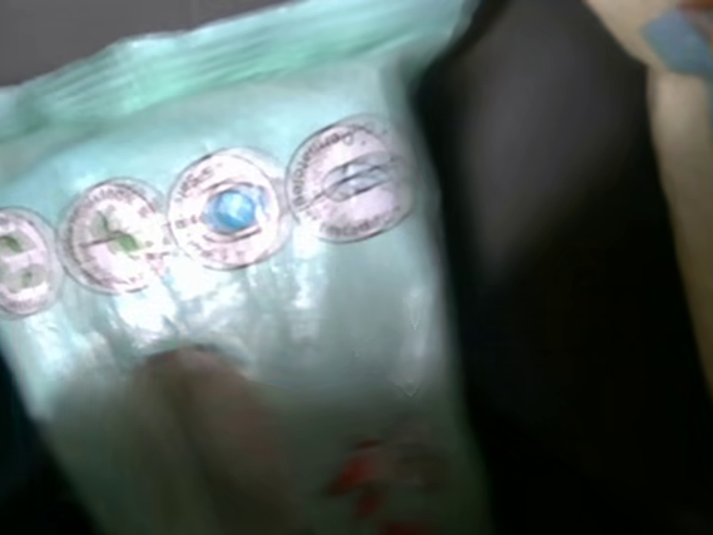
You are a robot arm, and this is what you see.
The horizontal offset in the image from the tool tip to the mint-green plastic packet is 15mm to the left.
